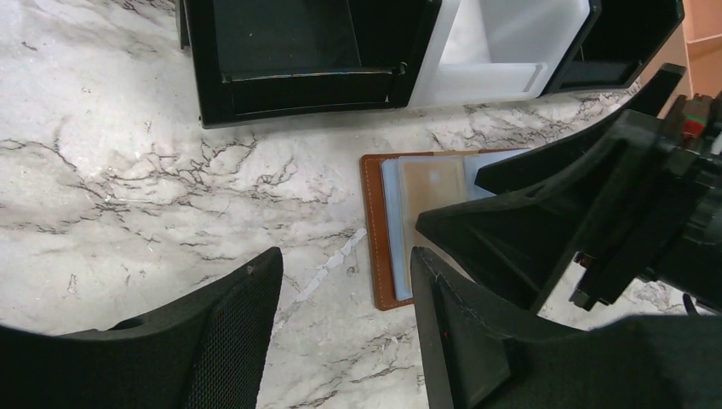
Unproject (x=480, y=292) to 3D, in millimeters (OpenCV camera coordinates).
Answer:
(30, 22, 96)

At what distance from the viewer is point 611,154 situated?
12.5 cm

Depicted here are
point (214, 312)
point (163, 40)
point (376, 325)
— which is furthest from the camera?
point (376, 325)

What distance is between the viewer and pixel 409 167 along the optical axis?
250 millimetres

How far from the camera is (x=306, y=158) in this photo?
0.232 metres

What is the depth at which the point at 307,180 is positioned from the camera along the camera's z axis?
0.231 metres

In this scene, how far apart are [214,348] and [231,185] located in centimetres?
14.7

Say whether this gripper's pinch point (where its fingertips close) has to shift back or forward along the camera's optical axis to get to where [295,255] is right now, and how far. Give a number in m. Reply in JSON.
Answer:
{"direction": "forward", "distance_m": 0.076}

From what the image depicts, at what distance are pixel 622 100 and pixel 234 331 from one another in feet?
1.454

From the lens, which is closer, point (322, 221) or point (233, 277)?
point (233, 277)

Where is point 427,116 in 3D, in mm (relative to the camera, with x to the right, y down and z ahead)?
(47, -69, 273)

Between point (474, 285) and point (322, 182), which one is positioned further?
point (322, 182)

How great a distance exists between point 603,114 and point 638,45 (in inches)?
2.73

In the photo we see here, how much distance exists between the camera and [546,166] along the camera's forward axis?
0.753ft

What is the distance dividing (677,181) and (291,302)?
0.192m

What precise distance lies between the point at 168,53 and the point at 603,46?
14.13 inches

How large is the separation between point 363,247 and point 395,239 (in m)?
0.021

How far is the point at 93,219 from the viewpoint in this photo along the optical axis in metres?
0.183

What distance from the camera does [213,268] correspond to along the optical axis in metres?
0.205

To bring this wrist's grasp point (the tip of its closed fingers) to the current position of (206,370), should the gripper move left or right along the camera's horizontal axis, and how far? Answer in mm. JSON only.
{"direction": "left", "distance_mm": 25}

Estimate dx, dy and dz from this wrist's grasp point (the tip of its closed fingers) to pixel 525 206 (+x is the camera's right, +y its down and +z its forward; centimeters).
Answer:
(7.9, -2.0, 1.3)

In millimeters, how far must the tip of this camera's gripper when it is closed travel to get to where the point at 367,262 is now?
98

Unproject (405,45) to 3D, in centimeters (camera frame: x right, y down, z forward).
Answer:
(2.3, -9.0, 20.3)

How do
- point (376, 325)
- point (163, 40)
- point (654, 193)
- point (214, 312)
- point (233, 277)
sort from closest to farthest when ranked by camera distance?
point (214, 312) < point (233, 277) < point (654, 193) < point (163, 40) < point (376, 325)

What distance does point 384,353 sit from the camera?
0.247 metres

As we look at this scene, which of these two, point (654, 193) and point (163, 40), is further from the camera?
point (163, 40)

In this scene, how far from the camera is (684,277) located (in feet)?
0.488
